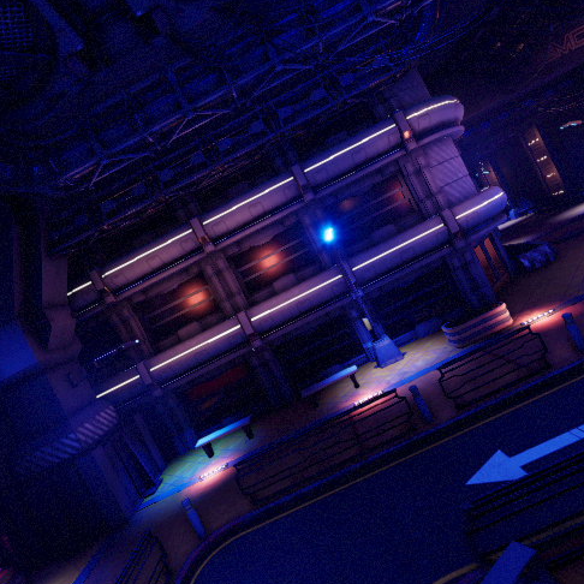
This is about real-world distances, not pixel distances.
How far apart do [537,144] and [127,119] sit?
122 ft

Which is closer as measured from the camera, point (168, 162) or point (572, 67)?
point (168, 162)

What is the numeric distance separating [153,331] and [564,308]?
16635 mm

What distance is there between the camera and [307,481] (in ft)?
34.0

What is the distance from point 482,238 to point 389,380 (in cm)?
922

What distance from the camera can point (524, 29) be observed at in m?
18.8

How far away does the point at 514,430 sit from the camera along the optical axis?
878 cm

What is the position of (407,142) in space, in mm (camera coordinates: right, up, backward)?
(4888, 6357, -16535)

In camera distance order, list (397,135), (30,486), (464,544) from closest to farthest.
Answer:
1. (464,544)
2. (30,486)
3. (397,135)

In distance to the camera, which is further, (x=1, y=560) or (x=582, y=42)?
(x=582, y=42)

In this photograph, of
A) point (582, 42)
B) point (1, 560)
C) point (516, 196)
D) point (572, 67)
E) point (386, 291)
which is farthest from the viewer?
point (516, 196)

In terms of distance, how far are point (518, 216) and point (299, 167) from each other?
34259 mm

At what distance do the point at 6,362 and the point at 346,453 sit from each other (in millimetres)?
12317

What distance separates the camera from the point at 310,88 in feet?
46.6

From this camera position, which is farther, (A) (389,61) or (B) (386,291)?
(B) (386,291)

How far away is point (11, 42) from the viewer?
7791 mm

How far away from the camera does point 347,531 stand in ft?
26.6

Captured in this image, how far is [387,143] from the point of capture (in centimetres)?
1658

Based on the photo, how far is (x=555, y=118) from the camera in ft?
107

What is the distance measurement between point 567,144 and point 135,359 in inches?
1454

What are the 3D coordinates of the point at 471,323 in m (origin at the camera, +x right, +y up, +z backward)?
(6.43, -1.15, -14.08)

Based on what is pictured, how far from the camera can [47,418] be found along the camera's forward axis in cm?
1402

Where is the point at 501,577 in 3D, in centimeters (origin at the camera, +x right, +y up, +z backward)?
(243, -332, -456)
